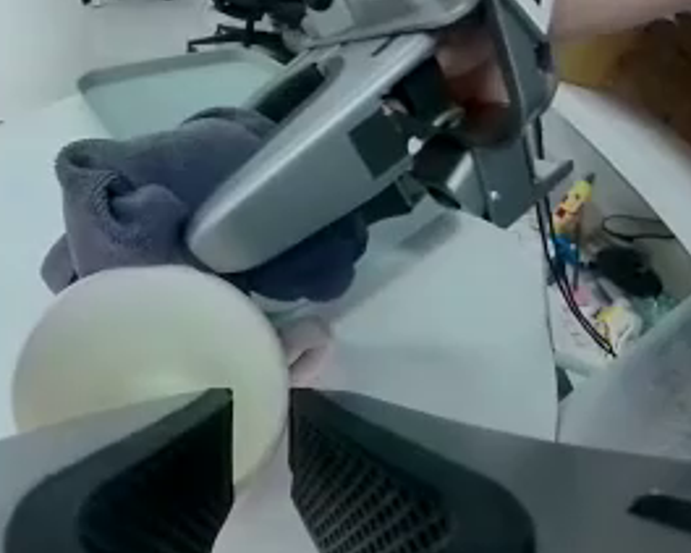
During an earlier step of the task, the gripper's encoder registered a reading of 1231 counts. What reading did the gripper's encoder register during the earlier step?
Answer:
The gripper's encoder registered a reading of 1231 counts.
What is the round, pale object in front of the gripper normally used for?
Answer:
Serving or holding food
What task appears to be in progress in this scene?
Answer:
Wiping a dish with a cloth
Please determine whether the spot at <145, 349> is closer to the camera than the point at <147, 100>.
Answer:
yep
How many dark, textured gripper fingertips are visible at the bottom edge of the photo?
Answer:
Two dark, textured gripper fingertips are visible.
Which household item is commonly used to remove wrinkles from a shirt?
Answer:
A clothes iron
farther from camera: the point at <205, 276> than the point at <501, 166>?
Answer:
nope
